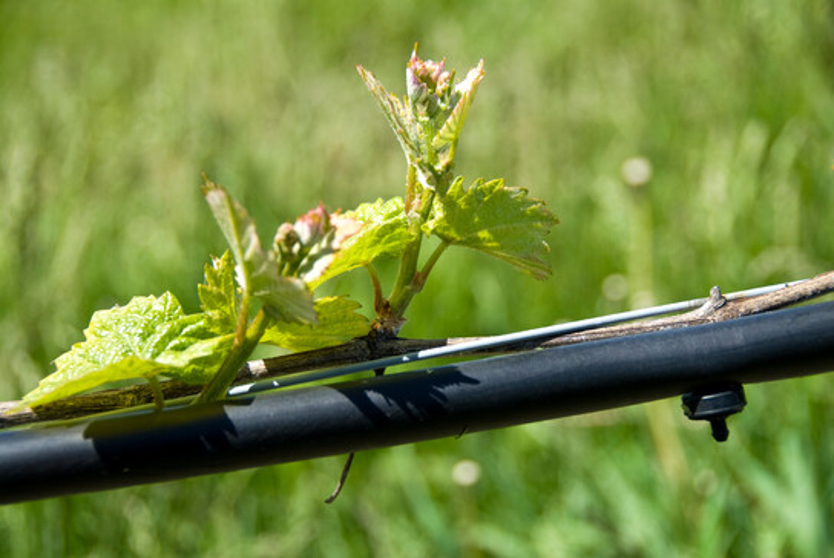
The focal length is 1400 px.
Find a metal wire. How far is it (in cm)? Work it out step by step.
Location: (499, 339)
Edge pixels: (227, 394), (807, 279)
Apparent size = √((807 - 227)² + (394 - 279)²) = 591 px
Actual size ≈ 15.4 cm
Depth = focal length × actual size / apparent size = 1400 × 15.4 / 591 = 36.5 cm
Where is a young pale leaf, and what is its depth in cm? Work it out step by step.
Location: (135, 350)
Edge pixels: (23, 397), (230, 334)
Apparent size = √((230 - 23)² + (397 - 334)²) = 216 px
Actual size ≈ 5.5 cm
Depth = focal length × actual size / apparent size = 1400 × 5.5 / 216 = 35.6 cm
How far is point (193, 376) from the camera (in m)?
0.355
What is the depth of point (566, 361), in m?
0.345
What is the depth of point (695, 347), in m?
0.346
